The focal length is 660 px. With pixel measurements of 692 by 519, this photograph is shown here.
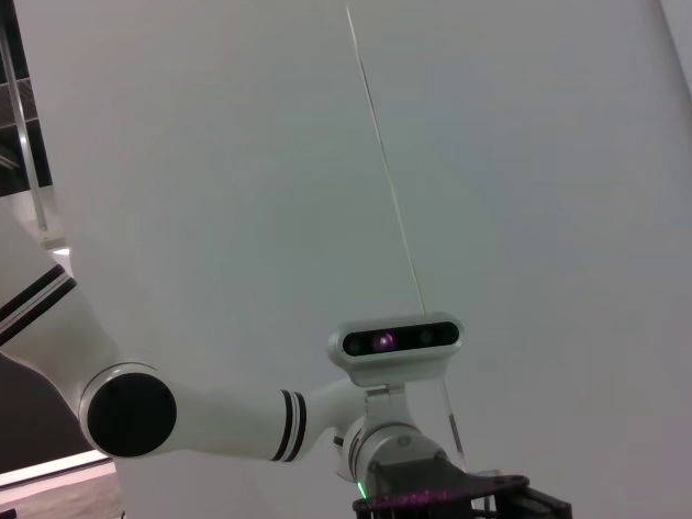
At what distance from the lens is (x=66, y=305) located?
17.57 inches

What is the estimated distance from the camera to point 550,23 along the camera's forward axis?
0.90 meters

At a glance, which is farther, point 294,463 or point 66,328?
point 294,463

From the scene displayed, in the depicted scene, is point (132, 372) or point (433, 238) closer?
point (132, 372)

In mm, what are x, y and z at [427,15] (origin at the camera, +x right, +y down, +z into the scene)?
(109, -325, 890)

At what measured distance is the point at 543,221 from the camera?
86.5 centimetres

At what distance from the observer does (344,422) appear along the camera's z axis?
0.54 m

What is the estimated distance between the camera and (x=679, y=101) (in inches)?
35.03

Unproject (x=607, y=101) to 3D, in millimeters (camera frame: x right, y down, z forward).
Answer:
(347, -210, 886)

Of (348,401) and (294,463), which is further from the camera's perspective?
(294,463)

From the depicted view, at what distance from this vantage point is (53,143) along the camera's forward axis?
0.85 metres

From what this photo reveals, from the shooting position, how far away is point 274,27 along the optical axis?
880mm

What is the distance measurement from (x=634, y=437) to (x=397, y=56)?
22.58 inches

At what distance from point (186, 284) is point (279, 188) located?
169mm

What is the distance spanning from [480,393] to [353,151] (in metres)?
0.35

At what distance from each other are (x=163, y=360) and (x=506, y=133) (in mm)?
526

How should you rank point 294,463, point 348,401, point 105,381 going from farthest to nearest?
point 294,463 > point 348,401 > point 105,381

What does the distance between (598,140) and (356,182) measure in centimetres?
32.4

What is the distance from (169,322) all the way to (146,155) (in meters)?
0.21

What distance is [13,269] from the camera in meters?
0.43

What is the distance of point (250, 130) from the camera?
86.3cm

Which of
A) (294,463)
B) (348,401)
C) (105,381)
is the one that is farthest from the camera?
(294,463)

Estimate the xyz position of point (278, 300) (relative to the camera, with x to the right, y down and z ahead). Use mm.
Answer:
(-85, 51, 838)
